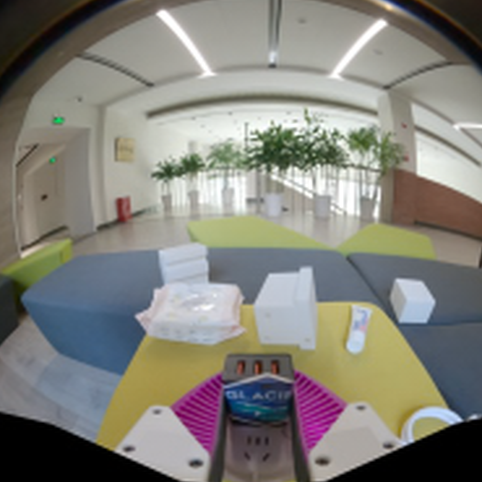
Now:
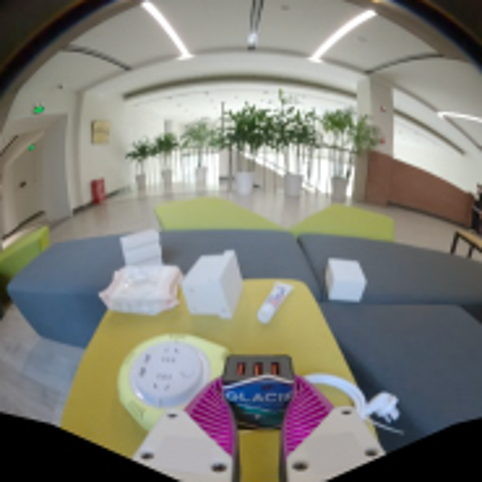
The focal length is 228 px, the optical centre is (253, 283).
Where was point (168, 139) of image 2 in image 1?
[193, 160]
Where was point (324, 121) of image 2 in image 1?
[349, 139]
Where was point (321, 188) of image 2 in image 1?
[349, 210]
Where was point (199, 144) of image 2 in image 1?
[225, 165]
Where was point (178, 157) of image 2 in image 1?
[204, 178]
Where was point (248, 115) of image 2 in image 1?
[275, 135]
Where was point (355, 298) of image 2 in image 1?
[423, 319]
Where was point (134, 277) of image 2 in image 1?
[182, 297]
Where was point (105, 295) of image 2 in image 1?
[144, 317]
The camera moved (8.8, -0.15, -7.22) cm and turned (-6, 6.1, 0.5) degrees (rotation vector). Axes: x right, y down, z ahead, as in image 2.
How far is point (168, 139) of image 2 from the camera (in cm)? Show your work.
In image 1: (193, 160)
Lens distortion: too large to triangulate
Estimated depth ≈ 450.3 cm
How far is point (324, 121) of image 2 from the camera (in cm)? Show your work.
In image 1: (349, 139)
Lens distortion: too large to triangulate
Estimated depth ≈ 312.9 cm
